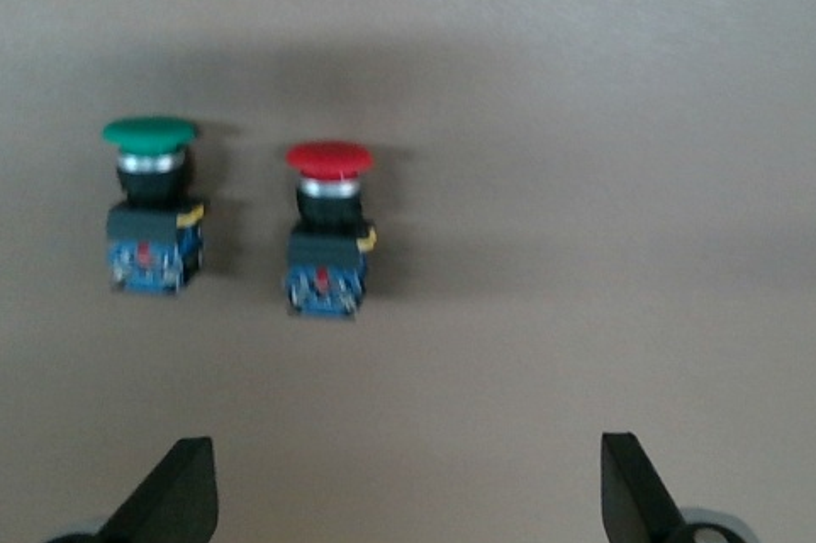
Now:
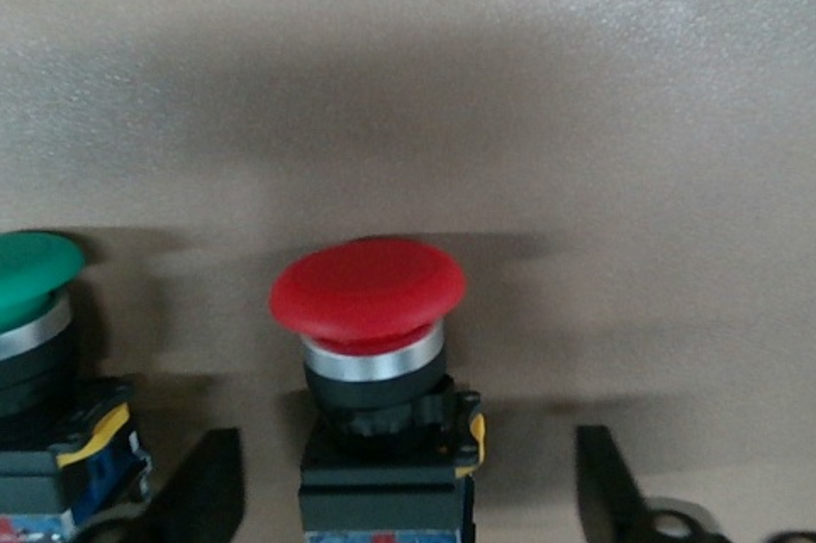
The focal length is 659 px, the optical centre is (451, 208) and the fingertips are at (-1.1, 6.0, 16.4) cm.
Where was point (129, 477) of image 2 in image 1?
[196, 247]
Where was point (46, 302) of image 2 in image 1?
[176, 150]
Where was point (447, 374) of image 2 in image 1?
[359, 206]
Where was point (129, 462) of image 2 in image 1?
[197, 240]
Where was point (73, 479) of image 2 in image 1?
[179, 234]
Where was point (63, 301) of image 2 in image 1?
[182, 152]
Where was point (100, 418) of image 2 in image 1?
[194, 207]
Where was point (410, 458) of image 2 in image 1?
[338, 234]
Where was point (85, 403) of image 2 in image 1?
[184, 203]
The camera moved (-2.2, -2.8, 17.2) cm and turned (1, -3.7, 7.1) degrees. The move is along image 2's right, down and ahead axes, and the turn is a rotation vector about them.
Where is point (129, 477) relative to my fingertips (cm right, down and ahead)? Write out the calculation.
In image 1: (196, 247)
Lens distortion: small
Without the rotation = (196, 247) rotated by (-1, 3.7, -7.1) degrees = (251, 286)
Parallax in y = 286 - 477 = -191 px
Pixels from centre = 286 - 208 = 78 px
Depth = (focal length * move down - pixels from centre * move ahead) / parallax = (659 * (-2.8) - 78 * 17.2) / (-191) = (-1845.2 - 1341.6) / (-191) = -3186.8 / (-191) = 16.7 cm
Right of the camera ~ -8.3 cm
Down from the camera ~ 6.9 cm
From the fingertips = (right, down, depth) - fingertips = (-8.3, 6.9, 16.7) - (-1.1, 6.0, 16.4) = (-7.2, 0.9, 0.3) cm
Would the fingertips close on that exact spot? no
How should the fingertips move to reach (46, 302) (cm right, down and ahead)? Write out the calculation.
In image 1: (176, 150)
Lens distortion: small
Without the rotation = (176, 150) rotated by (-1, 3.7, -7.1) degrees = (221, 194)
Parallax in x = 221 - 46 = 175 px
Pixels from centre = 221 - 451 = -230 px
Depth = (focal length * move right - pixels from centre * move ahead) / parallax = (659 * (-2.2) - (-230) * 17.2) / 175 = (-1449.8 - (-3956)) / 175 = 2506.2 / 175 = 14.3 cm
Right of the camera = (x - centre x) * depth / focal length = (46 - 451) * 14.3 / 659 = -8.8 cm
Down from the camera = (y - centre y) * depth / focal length = (302 - 208) * 14.3 / 659 = 2.0 cm
From the fingertips = (right, down, depth) - fingertips = (-8.8, 2.0, 14.3) - (-1.1, 6.0, 16.4) = (-7.7, -4.0, -2.1) cm
Would the fingertips close on that exact spot? no
